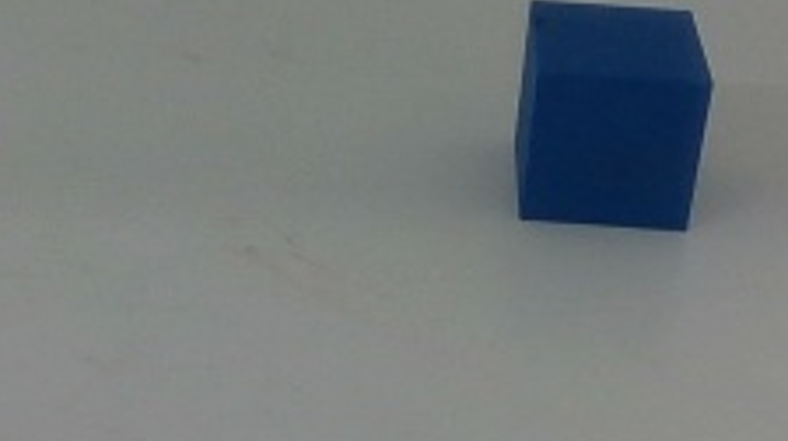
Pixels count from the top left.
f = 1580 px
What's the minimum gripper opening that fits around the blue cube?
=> 52 mm
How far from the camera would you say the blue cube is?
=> 451 mm
